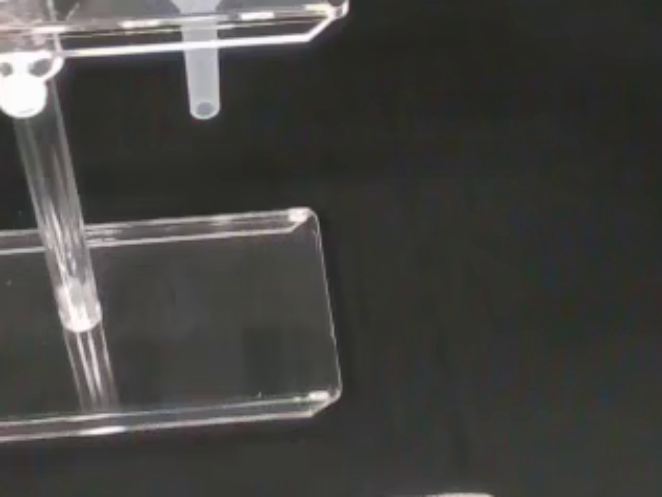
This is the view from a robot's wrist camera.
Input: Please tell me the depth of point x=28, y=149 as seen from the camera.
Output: roughly 41.7 centimeters
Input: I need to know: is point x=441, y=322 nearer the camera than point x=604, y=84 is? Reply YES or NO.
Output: YES
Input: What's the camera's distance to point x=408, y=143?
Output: roughly 57.5 centimeters
